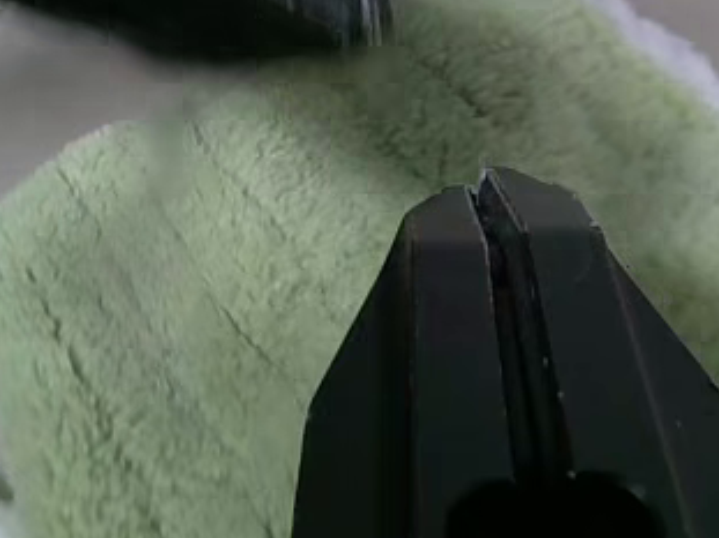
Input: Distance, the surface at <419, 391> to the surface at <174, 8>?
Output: Approximately 69 mm.
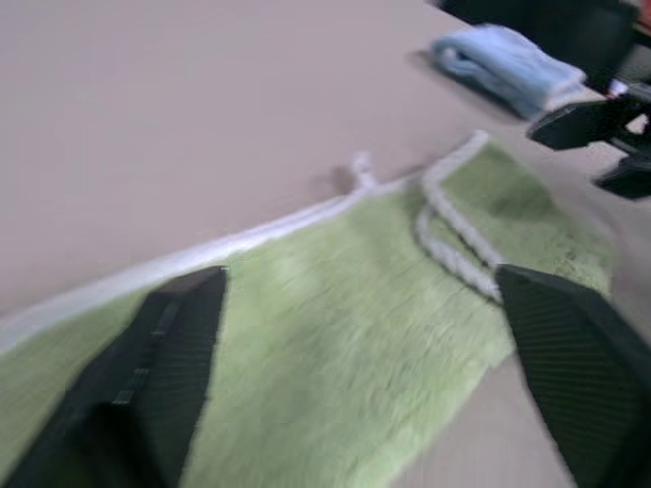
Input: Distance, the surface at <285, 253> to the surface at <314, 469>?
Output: Approximately 96 mm.
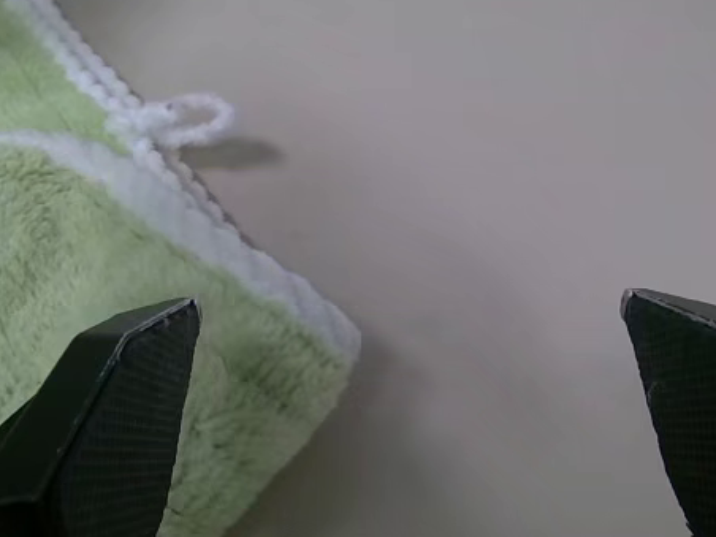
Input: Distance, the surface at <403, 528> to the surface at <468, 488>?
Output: Approximately 16 mm.
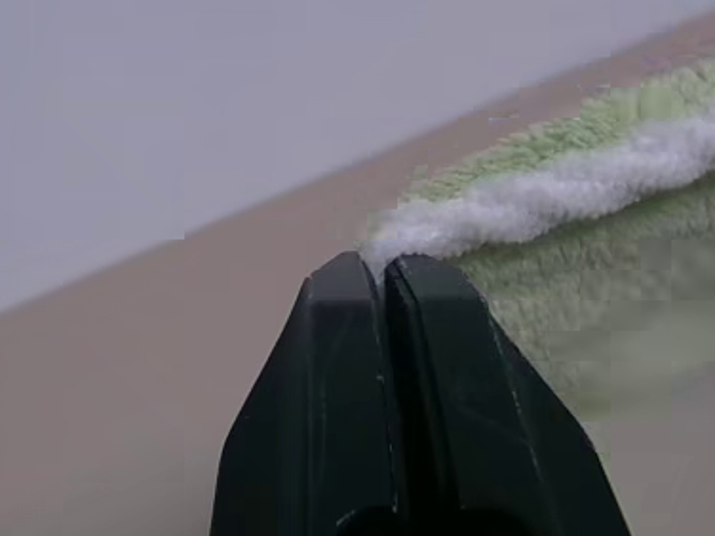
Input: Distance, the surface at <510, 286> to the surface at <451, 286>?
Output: Approximately 26 mm.
